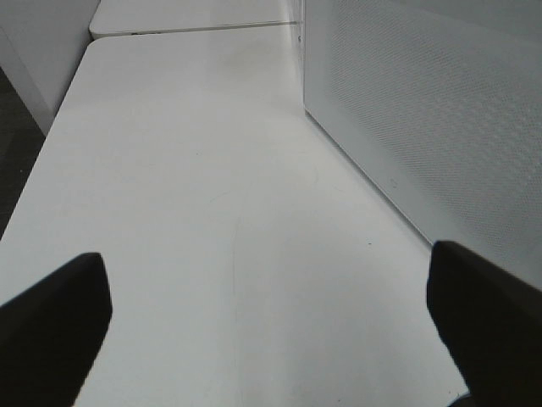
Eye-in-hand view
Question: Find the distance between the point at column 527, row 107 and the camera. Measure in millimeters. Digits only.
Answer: 246

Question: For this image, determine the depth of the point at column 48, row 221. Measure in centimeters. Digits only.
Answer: 44.3

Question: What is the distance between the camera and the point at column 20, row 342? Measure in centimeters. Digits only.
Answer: 8.1

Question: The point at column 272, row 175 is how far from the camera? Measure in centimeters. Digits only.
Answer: 46.7

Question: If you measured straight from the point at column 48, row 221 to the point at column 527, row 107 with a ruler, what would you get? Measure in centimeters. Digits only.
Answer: 43.8

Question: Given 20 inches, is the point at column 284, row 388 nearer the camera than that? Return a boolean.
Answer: True

